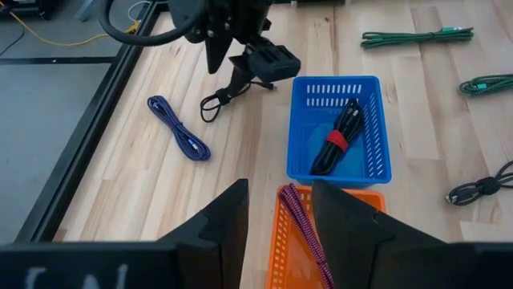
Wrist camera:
jaw alignment to the orange basket at pixel <292, 270> - 0.03 m to the right / 0.18 m down
the blue basket at pixel <323, 92> lateral position vs fingertips - 0.08 m to the right
jaw tips to the orange basket at pixel <292, 270> forward along the gripper's axis - 0.13 m
the blue basket at pixel <323, 92> along-axis offset from fingertips - 0.29 m
